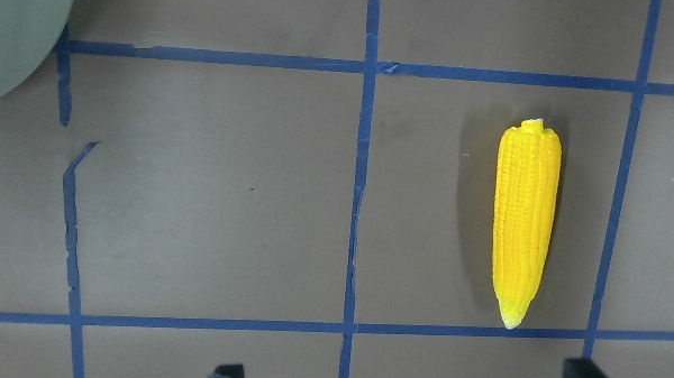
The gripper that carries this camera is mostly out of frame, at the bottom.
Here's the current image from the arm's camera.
Operator: How far is the fingertip position from the corn at (530, 149) in centimetres? Answer in JSON.
Robot: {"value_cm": 29.8}
